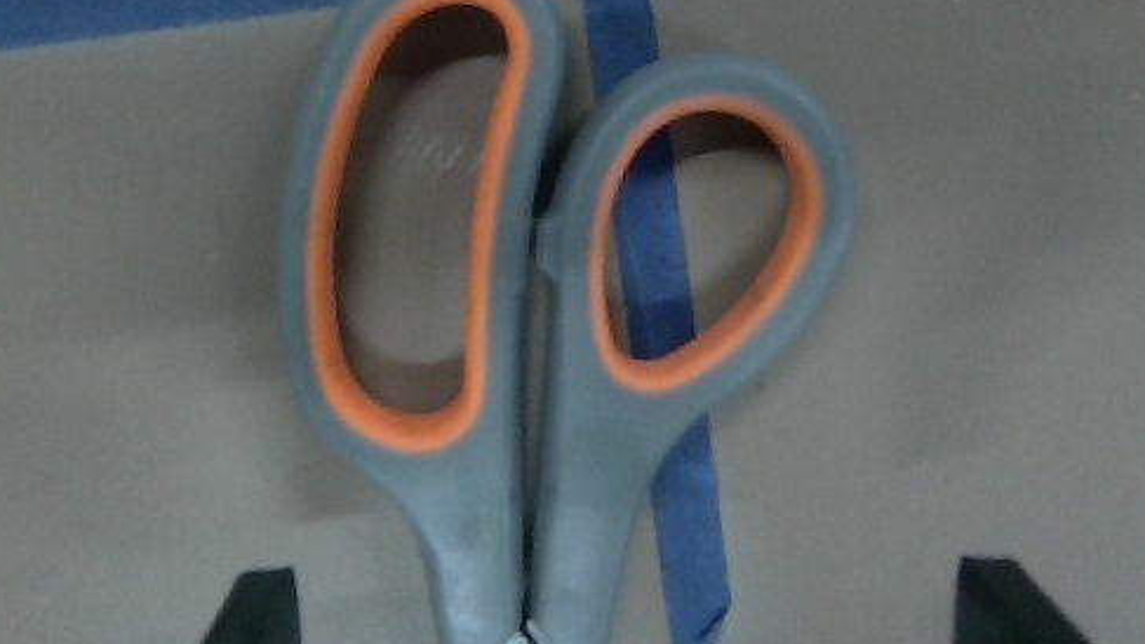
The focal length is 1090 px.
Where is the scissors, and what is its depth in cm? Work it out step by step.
Pixel: (525, 619)
Edges: (281, 232), (674, 440)
Size in pixels = sqrt((674 - 281)^2 + (440 - 232)^2) = 445 px
Physical size ≈ 6.3 cm
Depth = focal length * physical size / size in pixels = 1090 * 6.3 / 445 = 15.4 cm
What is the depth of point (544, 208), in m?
0.157
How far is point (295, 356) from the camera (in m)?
0.155
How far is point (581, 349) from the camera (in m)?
0.152
